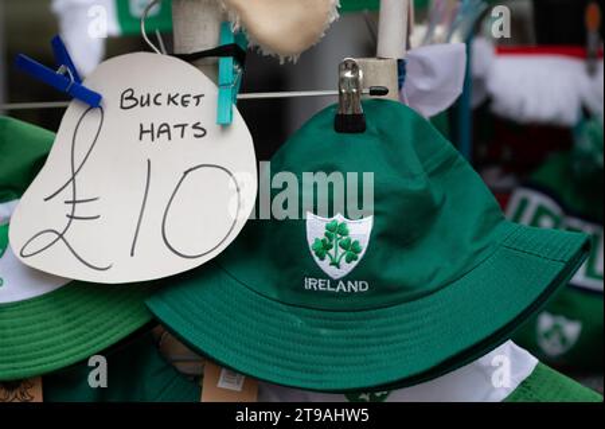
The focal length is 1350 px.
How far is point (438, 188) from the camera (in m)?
1.006
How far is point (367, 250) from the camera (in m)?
0.966
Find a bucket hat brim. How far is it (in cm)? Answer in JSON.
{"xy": [373, 331], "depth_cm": 96.3}
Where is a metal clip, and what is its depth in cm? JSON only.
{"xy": [350, 98], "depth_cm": 99.6}
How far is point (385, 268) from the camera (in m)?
0.967
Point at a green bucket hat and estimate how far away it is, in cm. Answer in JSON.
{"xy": [369, 269], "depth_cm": 96.4}
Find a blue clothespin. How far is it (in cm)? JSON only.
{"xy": [229, 74], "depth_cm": 101.8}
